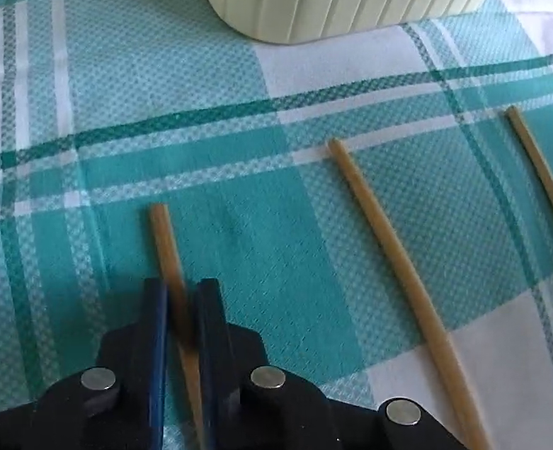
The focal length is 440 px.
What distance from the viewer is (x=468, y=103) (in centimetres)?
17.6

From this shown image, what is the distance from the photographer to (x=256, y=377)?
0.276 feet

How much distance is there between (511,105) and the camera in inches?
7.03

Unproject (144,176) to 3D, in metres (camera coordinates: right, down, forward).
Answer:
(-0.043, -0.016, 0.136)

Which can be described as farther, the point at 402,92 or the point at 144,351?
the point at 402,92

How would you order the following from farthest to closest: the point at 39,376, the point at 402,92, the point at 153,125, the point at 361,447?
the point at 402,92 → the point at 153,125 → the point at 39,376 → the point at 361,447

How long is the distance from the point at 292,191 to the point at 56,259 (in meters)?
0.079

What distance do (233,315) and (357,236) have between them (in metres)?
0.048

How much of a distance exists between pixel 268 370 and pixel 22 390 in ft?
0.249

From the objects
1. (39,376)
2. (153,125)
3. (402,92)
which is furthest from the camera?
(402,92)

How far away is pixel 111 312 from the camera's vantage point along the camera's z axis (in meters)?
0.120

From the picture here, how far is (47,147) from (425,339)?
5.64 inches

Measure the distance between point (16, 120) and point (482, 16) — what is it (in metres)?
0.236

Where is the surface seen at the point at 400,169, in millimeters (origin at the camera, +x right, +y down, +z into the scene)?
(46, -19, 156)

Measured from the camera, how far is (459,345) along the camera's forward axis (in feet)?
0.451

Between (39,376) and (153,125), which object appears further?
(153,125)

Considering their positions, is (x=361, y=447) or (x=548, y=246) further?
(x=548, y=246)

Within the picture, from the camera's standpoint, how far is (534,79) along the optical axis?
0.195 m

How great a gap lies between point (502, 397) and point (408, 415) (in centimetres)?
8.4

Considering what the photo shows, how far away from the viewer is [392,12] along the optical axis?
17.3cm

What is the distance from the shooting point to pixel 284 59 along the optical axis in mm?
164

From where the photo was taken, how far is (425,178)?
0.514 feet

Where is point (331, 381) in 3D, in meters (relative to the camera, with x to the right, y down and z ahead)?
(0.018, 0.047, 0.127)
